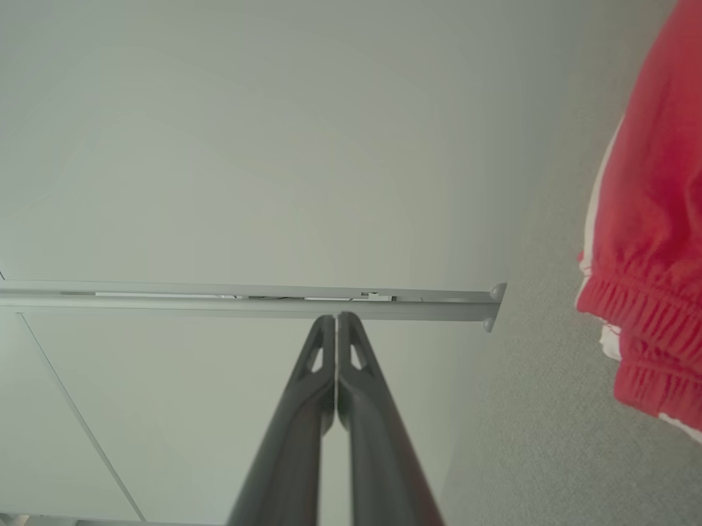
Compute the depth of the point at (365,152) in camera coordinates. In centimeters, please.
63.2cm
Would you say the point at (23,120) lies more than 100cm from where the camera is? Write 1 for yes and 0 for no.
0
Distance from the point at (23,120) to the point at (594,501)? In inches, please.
37.3in
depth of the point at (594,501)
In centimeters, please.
21.9cm
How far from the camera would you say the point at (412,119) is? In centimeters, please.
60.5cm
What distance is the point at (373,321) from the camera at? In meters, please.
0.788m
